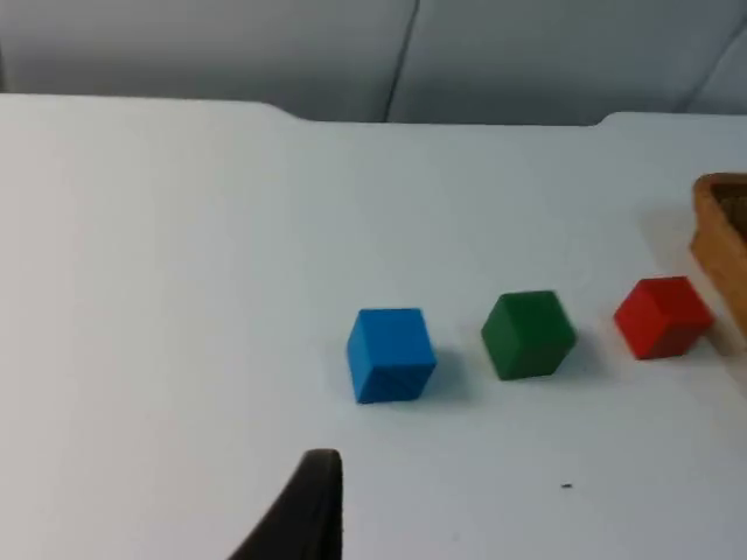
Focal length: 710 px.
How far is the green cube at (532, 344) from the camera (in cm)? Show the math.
Physical span ~ 7.1 cm
Edges: (512, 293), (544, 374)
Span in pixels = sqrt((544 - 512)**2 + (374 - 293)**2) = 87 px
Distance = focal length * physical span / span in pixels = 710 * 7.1 / 87 = 57.9 cm
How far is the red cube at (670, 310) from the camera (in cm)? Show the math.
Physical span ~ 6.7 cm
Edges: (627, 341), (696, 293)
Span in pixels = sqrt((696 - 627)**2 + (341 - 293)**2) = 84 px
Distance = focal length * physical span / span in pixels = 710 * 6.7 / 84 = 56.6 cm
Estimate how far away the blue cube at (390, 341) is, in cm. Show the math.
Physical span ~ 6.8 cm
Edges: (388, 309), (394, 401)
Span in pixels = sqrt((394 - 388)**2 + (401 - 309)**2) = 92 px
Distance = focal length * physical span / span in pixels = 710 * 6.8 / 92 = 52.5 cm
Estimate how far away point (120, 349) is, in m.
0.516
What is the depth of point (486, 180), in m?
0.728
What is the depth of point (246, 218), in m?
0.626
